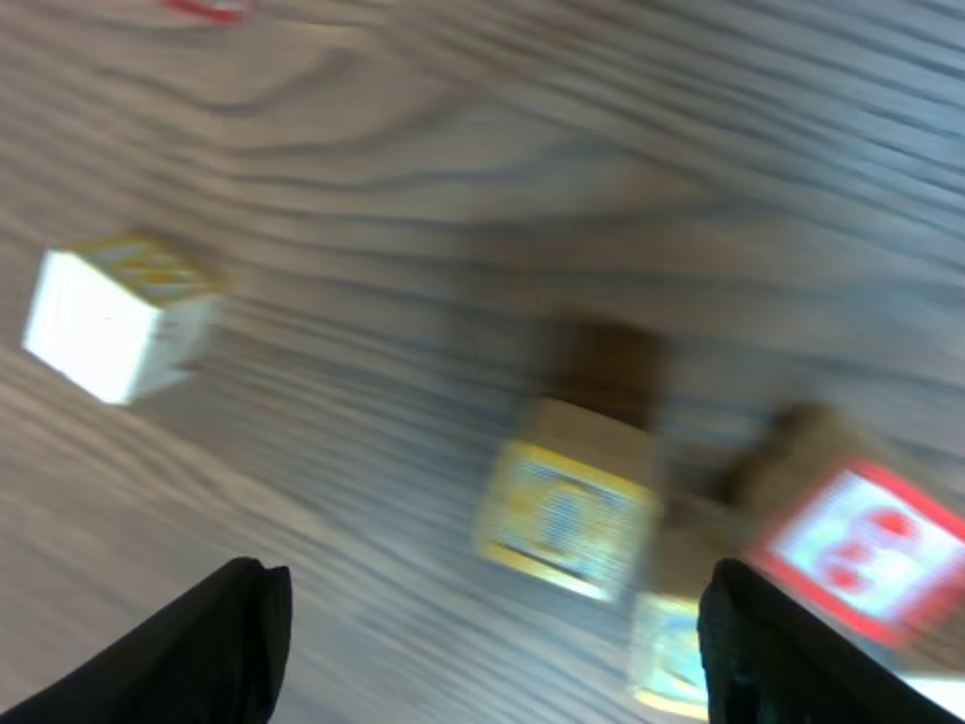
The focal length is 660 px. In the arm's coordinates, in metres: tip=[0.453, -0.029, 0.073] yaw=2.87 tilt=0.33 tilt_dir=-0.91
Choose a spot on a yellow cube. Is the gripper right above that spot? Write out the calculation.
Yellow cube: at (569, 504)
Spot straight below the gripper: (526, 469)
Gap right in the image ~ 0.009 m
Gap up in the image ~ -0.007 m
Image right, in the arm's axes = (cos(yaw), sin(yaw)) = (cos(2.87), sin(2.87)) = (-0.963, 0.268)
Image up, in the arm's axes = (-sin(yaw), cos(yaw)) = (-0.268, -0.963)
Move = gap right * image right + gap up * image up = 0.009 * (-0.963, 0.268) + (-0.007) * (-0.268, -0.963) = (-0.007, 0.009) m
Goal = tip + move = (0.453, -0.029) + (-0.007, 0.009) = (0.446, -0.020) m
Distance to move = sqrt((-0.007)**2 + 0.009**2) = 0.011 m
Lined up (within 0.02 m)? 0.011 < 0.02, so yes
